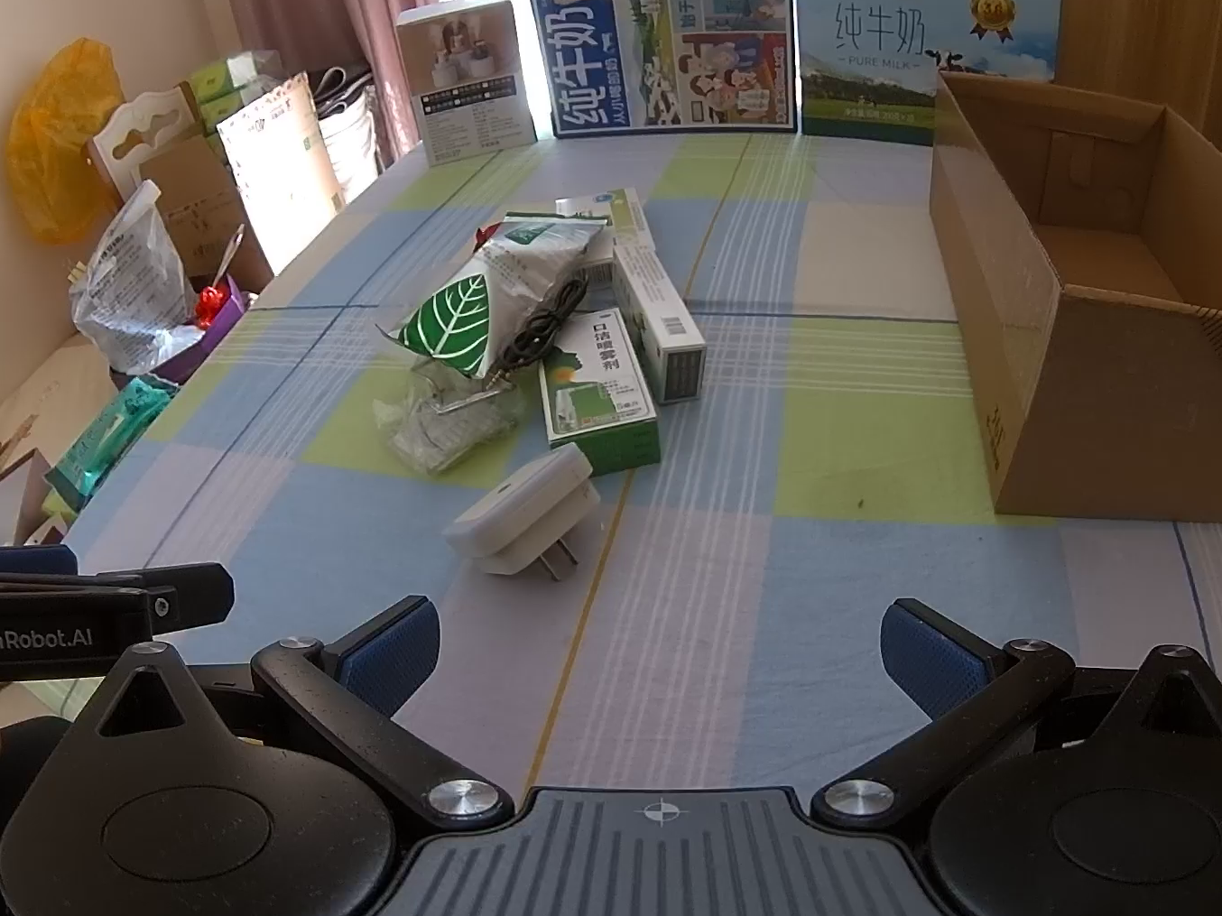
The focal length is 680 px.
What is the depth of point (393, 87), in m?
1.492
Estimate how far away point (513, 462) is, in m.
0.368
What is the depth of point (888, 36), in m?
0.561
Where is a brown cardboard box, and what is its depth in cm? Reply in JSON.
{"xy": [1166, 352], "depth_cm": 21.8}
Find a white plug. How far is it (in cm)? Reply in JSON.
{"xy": [519, 527], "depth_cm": 26.8}
